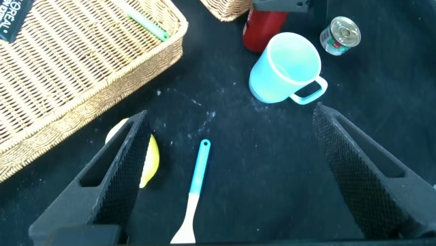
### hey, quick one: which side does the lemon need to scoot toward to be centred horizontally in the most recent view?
right

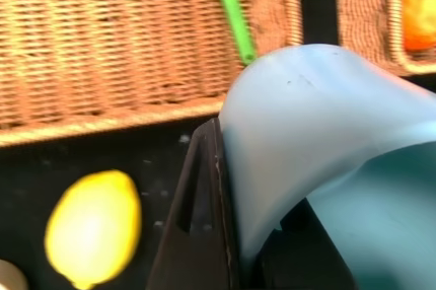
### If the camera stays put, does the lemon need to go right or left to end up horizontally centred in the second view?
right

